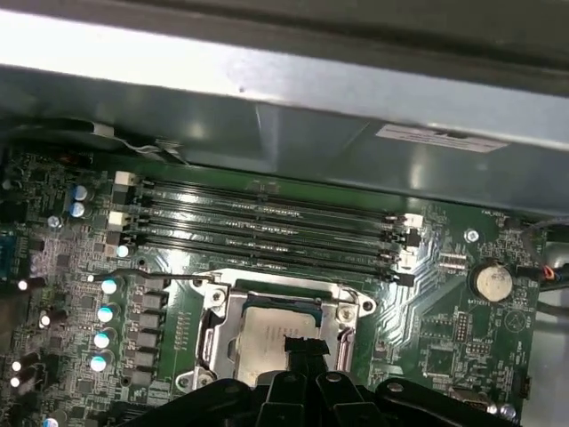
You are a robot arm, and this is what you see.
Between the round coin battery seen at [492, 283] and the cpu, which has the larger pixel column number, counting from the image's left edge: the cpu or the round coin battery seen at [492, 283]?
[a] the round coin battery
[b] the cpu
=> a
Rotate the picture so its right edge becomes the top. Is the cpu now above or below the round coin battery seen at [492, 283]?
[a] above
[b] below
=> b
